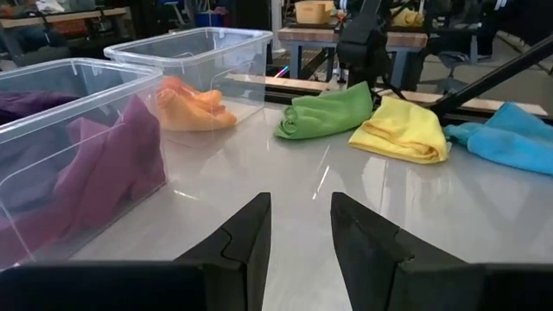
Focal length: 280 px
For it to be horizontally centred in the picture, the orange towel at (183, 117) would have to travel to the right.
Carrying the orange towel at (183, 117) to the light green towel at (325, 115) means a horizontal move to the right in the frame.
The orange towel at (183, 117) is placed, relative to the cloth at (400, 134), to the left in this shot.
